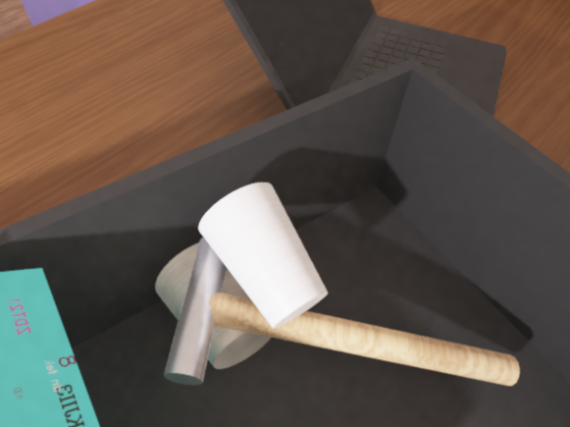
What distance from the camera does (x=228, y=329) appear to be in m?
0.346

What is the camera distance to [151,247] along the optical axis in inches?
14.42

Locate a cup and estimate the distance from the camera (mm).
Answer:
(263,252), 297 mm

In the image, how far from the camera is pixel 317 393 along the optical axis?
0.390m

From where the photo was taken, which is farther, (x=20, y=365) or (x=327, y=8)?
(x=327, y=8)

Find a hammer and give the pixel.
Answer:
(311, 331)

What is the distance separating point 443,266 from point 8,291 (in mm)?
396

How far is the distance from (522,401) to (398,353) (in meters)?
0.141

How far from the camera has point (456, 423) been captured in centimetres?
37.9

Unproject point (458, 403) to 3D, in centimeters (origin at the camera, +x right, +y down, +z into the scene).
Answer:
(15.3, 16.7, 38.8)

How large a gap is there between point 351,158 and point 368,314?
0.158 meters

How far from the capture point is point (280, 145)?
1.203 feet

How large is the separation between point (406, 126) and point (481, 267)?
0.519 ft

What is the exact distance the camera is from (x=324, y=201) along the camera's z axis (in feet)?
1.585

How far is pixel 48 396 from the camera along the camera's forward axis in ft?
0.736

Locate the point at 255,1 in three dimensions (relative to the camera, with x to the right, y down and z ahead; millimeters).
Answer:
(-33, -240, 494)

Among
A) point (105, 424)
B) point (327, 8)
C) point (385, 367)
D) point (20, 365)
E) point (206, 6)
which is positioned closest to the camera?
point (20, 365)

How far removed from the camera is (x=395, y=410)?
38.3 centimetres
